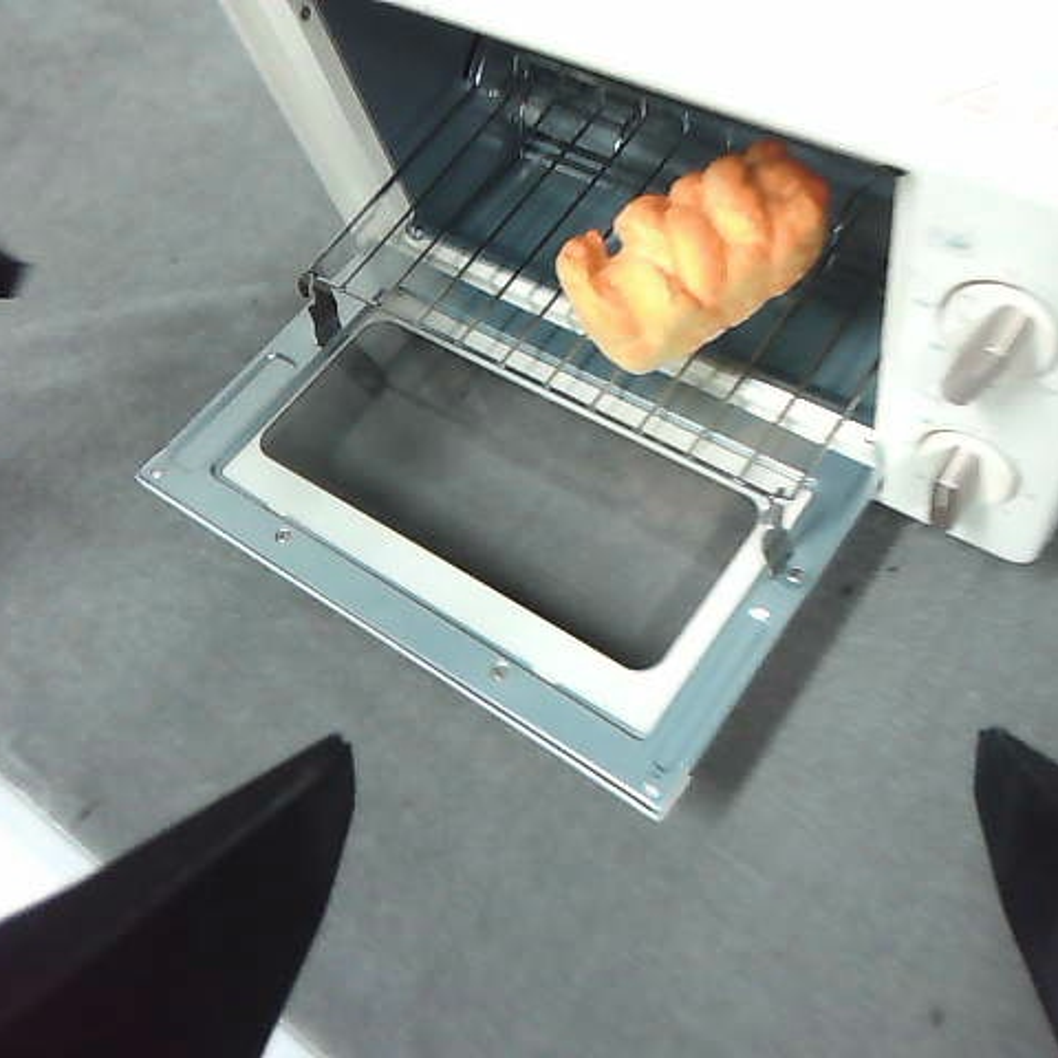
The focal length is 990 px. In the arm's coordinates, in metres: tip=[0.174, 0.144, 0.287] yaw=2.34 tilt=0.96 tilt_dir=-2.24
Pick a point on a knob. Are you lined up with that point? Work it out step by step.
Knob: pixel (1001, 331)
Going straight down, the gripper lands at: (802, 1031)
Gap right in the image ≈ 0.075 m
Gap up in the image ≈ 0.153 m
Image right, in the arm's axes = (cos(yaw), sin(yaw)) = (cos(2.34), sin(2.34)) = (-0.696, 0.718)
Image up, in the arm's axes = (-sin(yaw), cos(yaw)) = (-0.718, -0.696)
Move = gap right · image right + gap up · image up = 0.075 · (-0.696, 0.718) + 0.153 · (-0.718, -0.696) = (-0.162, -0.053) m
New position = tip + move = (0.174, 0.144) + (-0.162, -0.053) = (0.012, 0.091) m
Distance to move = √((-0.162)² + (-0.053)²) = 0.170 m
Lined up (within 0.02 m)? 0.170 ≥ 0.02, so no
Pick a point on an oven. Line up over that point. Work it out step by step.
Oven: pixel (574, 534)
Going straight down, the gripper lands at: (802, 1031)
Gap right in the image ≈ -0.088 m
Gap up in the image ≈ 0.204 m
Image right, in the arm's axes = (cos(yaw), sin(yaw)) = (cos(2.34), sin(2.34)) = (-0.696, 0.718)
Image up, in the arm's axes = (-sin(yaw), cos(yaw)) = (-0.718, -0.696)
Move = gap right · image right + gap up · image up = -0.088 · (-0.696, 0.718) + 0.204 · (-0.718, -0.696) = (-0.085, -0.205) m
New position = tip + move = (0.174, 0.144) + (-0.085, -0.205) = (0.089, -0.061) m
Distance to move = √((-0.085)² + (-0.205)²) = 0.222 m
Lined up before the move (within 0.02 m)? 0.222 ≥ 0.02, so no
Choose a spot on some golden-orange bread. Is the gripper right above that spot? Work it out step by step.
Golden-orange bread: pixel (713, 247)
Going straight down, the gripper lands at: (802, 1031)
Gap right in the image ≈ -0.007 m
Gap up in the image ≈ 0.239 m
Image right, in the arm's axes = (cos(yaw), sin(yaw)) = (cos(2.34), sin(2.34)) = (-0.696, 0.718)
Image up, in the arm's axes = (-sin(yaw), cos(yaw)) = (-0.718, -0.696)
Move = gap right · image right + gap up · image up = -0.007 · (-0.696, 0.718) + 0.239 · (-0.718, -0.696) = (-0.167, -0.171) m
New position = tip + move = (0.174, 0.144) + (-0.167, -0.171) = (0.007, -0.027) m
Distance to move = √((-0.167)² + (-0.171)²) = 0.239 m
Lined up (within 0.02 m)? 0.239 ≥ 0.02, so no
